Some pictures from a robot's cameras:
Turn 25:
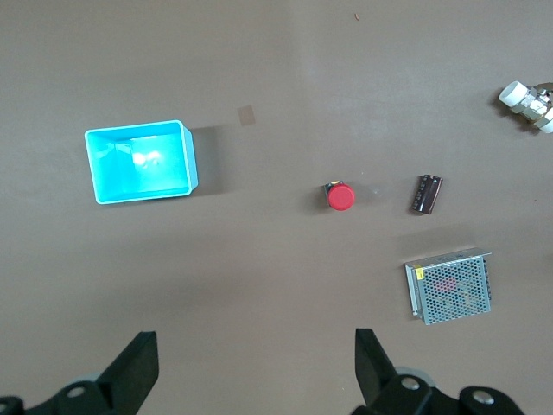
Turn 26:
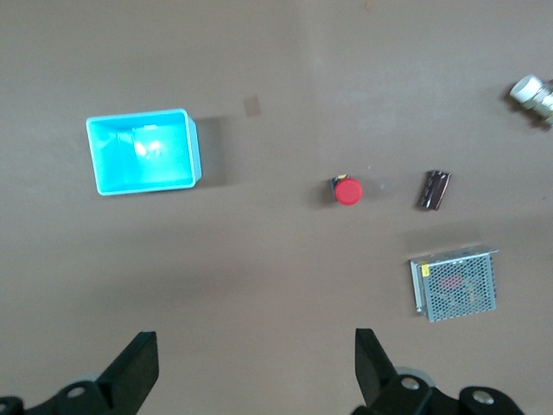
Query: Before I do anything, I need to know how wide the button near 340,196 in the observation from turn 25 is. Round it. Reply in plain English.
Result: The physical width of the button near 340,196 in the observation from turn 25 comes out to 4 cm.
